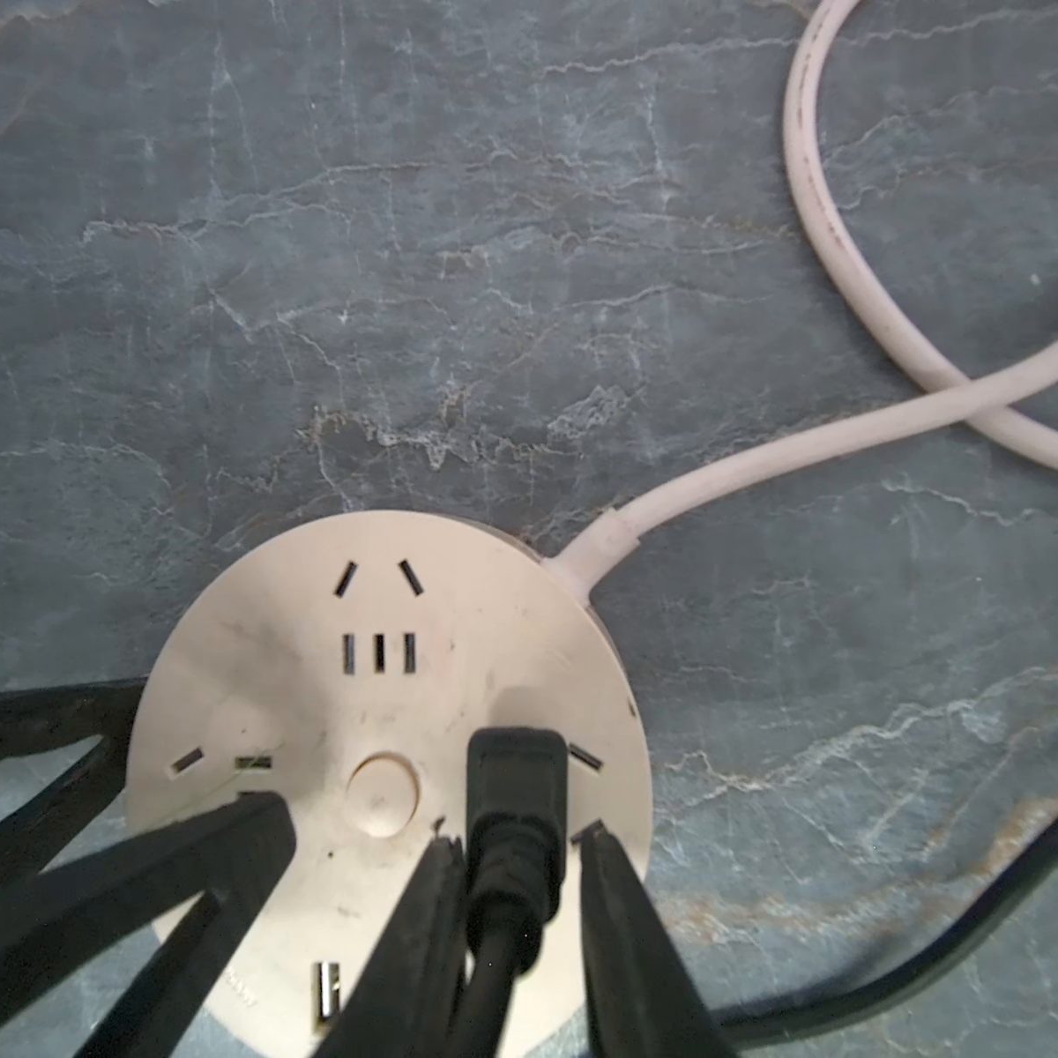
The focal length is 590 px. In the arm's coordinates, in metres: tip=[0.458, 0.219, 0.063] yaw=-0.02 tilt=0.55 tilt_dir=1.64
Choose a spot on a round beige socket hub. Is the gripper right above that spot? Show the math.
Round beige socket hub: at (391, 629)
Going straight down, the gripper lands at: (527, 863)
Offset right in the image ≈ -0.030 m
Offset up in the image ≈ 0.033 m
Image right, in the arm's axes = (cos(yaw), sin(yaw)) = (cos(-0.02), sin(-0.02)) = (1.000, -0.020)
Image up, in the arm's axes = (-sin(yaw), cos(yaw)) = (0.020, 1.000)
Move = offset right × image right + offset up × image up = -0.030 × (1.000, -0.020) + 0.033 × (0.020, 1.000) = (-0.029, 0.034) m
New position = tip + move = (0.458, 0.219) + (-0.029, 0.034) = (0.429, 0.253) m
Length of the move = √((-0.029)² + 0.034²) = 0.045 m
Lined up (within 0.02 m)? 0.045 ≥ 0.02, so no
